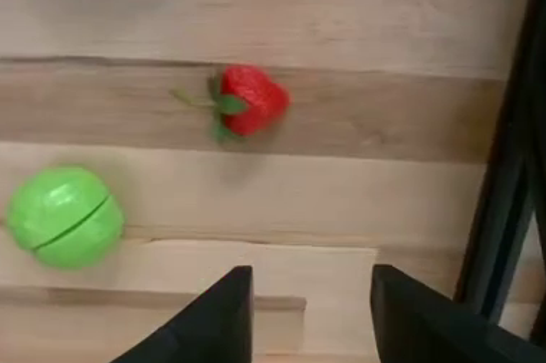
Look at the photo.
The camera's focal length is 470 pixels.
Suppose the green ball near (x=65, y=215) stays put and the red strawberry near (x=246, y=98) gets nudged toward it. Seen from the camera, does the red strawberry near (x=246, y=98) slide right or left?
left
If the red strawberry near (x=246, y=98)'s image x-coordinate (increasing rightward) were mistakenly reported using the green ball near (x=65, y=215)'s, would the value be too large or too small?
too small
